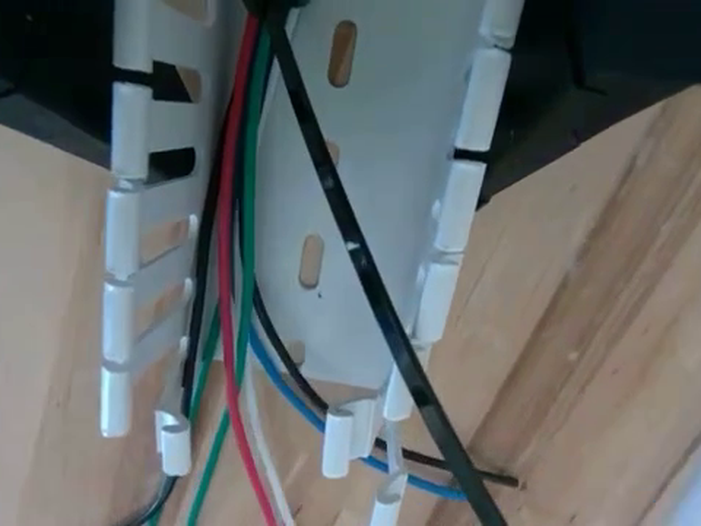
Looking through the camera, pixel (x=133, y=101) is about 74 mm away.
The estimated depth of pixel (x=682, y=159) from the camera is 77 mm.
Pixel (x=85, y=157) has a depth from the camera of 81 mm.
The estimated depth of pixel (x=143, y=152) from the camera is 77 mm.
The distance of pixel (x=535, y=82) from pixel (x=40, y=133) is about 75 mm.
